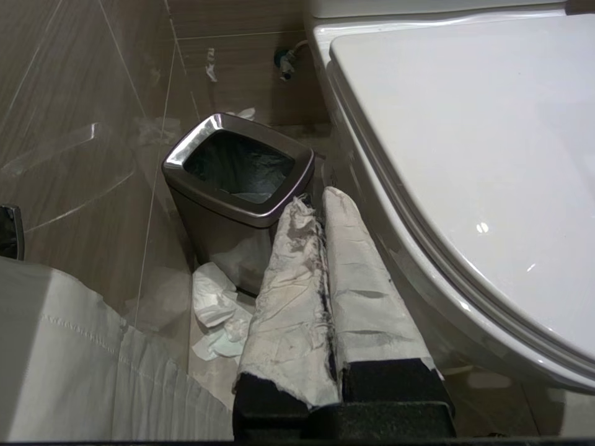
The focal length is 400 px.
distance the spot at pixel (x=35, y=163) and the spot at pixel (x=413, y=258)
I need it in inches. Round it. Just the number.
Answer:
13
Is it the case that the spot at pixel (x=35, y=163) lies farther from the camera than the spot at pixel (x=378, y=56)?
Answer:
No
Of the two, the spot at pixel (x=413, y=258) and the spot at pixel (x=149, y=275), which one is farther back?
Answer:
spot at pixel (x=149, y=275)
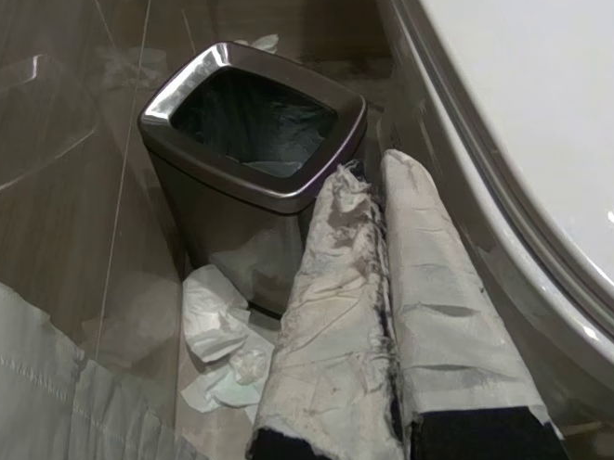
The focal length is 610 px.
distance the spot at pixel (x=129, y=119) and the spot at pixel (x=520, y=247)
I need it in inches. Round it. Just the number.
Answer:
17
Is it the case that the spot at pixel (x=193, y=416) lies farther from the camera than the spot at pixel (x=179, y=139)?
Answer:
Yes
Of the two, the spot at pixel (x=608, y=245) and the spot at pixel (x=129, y=119), which one is farther back?
Answer:
spot at pixel (x=129, y=119)
